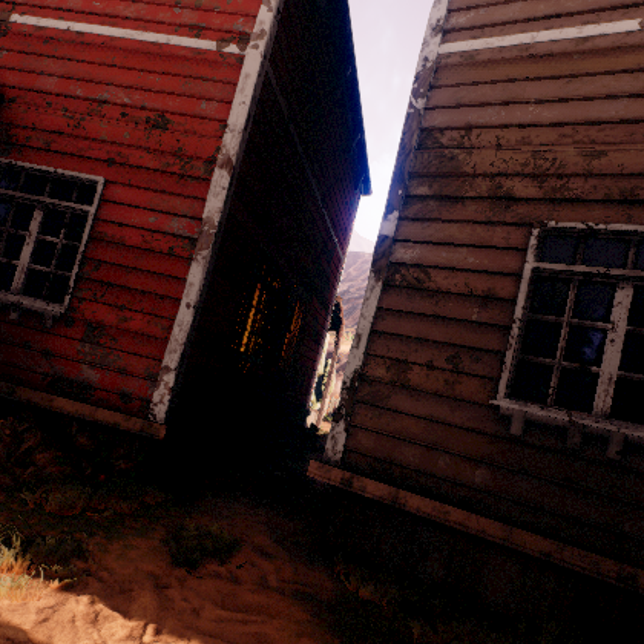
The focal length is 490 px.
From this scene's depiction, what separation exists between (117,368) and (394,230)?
308 cm

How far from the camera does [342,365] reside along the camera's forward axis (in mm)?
25180

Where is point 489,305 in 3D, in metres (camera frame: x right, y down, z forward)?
(1.37, -0.12, 3.96)

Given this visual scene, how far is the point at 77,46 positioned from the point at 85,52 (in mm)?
138

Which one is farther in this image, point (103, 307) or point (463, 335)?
point (103, 307)

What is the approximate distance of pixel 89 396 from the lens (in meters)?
5.03

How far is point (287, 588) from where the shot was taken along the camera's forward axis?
132 inches

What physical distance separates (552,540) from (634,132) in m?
3.09

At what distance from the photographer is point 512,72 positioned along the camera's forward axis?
4.32 metres

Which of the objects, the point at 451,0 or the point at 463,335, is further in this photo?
the point at 451,0

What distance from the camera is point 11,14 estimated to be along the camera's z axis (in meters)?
5.91

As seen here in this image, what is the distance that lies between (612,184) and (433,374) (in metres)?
1.99

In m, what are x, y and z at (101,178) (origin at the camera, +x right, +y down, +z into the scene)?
(-2.33, -1.51, 5.36)

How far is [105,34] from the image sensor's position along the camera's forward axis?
5.67 m

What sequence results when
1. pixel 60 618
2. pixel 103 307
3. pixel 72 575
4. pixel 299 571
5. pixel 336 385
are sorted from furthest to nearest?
1. pixel 336 385
2. pixel 103 307
3. pixel 299 571
4. pixel 72 575
5. pixel 60 618

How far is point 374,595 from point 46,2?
278 inches

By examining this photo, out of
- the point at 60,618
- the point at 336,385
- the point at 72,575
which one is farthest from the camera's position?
the point at 336,385

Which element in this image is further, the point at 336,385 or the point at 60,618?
the point at 336,385

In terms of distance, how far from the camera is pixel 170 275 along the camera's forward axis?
5089mm

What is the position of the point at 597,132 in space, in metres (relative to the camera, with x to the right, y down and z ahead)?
(2.17, -1.48, 3.88)

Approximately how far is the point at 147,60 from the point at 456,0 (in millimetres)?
3272

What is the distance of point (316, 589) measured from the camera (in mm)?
3464

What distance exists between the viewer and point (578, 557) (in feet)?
10.4
